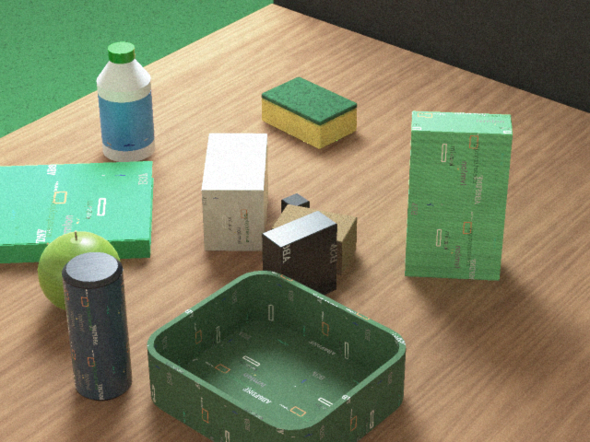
In this image, is the can at (x=98, y=325) over 2 m away from the camera? (yes/no)
no
In this image, is the bottle at (x=125, y=106) over 3 m away from the camera? (yes/no)
no
In this image, is the bin at (x=276, y=365) over 1 m away from the camera? (yes/no)
yes
In this image, is the box at (x=457, y=194) over 2.4 m away from the camera? (yes/no)
no
In this image, is pixel (x=350, y=208) over 0.8 m away from the camera? (yes/no)
yes
In this image, is pixel (x=552, y=378) over 2.3 m away from the camera? (yes/no)
no
camera distance: pixel (x=6, y=125) less than pixel (x=256, y=221)? (yes/no)
no
Tell me the distance from the camera to pixel (x=227, y=415).
1.21 m
